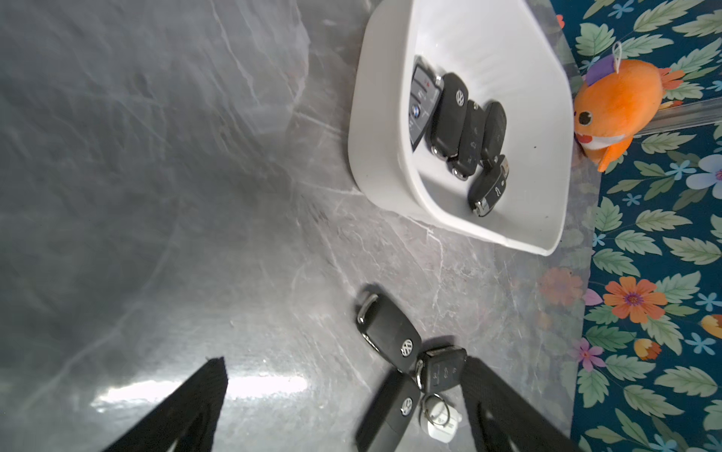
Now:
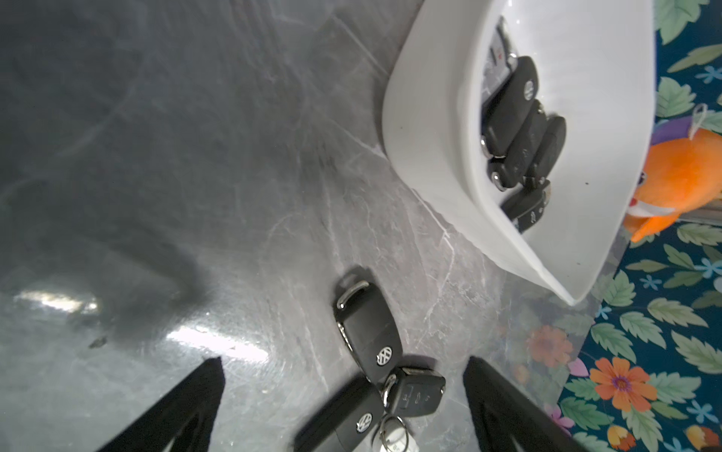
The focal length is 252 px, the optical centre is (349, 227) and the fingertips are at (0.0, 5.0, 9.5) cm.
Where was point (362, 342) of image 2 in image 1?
[385, 343]
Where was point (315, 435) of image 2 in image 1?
[370, 429]
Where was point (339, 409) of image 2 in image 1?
[383, 402]
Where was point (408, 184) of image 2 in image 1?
[384, 208]
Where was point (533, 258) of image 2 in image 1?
[494, 236]
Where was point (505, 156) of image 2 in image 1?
[458, 154]
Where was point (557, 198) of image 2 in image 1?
[514, 167]
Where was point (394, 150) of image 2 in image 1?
[365, 188]
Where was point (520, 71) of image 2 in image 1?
[448, 87]
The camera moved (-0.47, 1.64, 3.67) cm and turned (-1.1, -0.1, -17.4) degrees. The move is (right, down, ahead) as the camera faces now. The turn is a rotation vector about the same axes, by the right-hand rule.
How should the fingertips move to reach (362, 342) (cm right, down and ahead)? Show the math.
In image 1: (385, 343)
Lens distortion: small, but non-square pixels can throw off triangulation
Depth: about 15.4 cm
Right of the camera: about 0.8 cm
Down from the camera: about 6.6 cm
Offset = (right, down, depth) - fingertips = (0.8, 6.6, 15.4) - (0.0, 5.0, 9.5) = (0.8, 1.6, 5.9) cm
Between the fingers? no
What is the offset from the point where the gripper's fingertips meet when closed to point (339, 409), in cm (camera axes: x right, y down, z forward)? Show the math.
In image 1: (383, 402)
Lens distortion: small, but non-square pixels can throw off triangulation
Depth: about 16.0 cm
Right of the camera: about -0.6 cm
Down from the camera: about 10.8 cm
Offset = (right, down, depth) - fingertips = (-0.6, 10.8, 16.0) - (0.0, 5.0, 9.5) = (-0.6, 5.8, 6.5) cm
Between the fingers? no
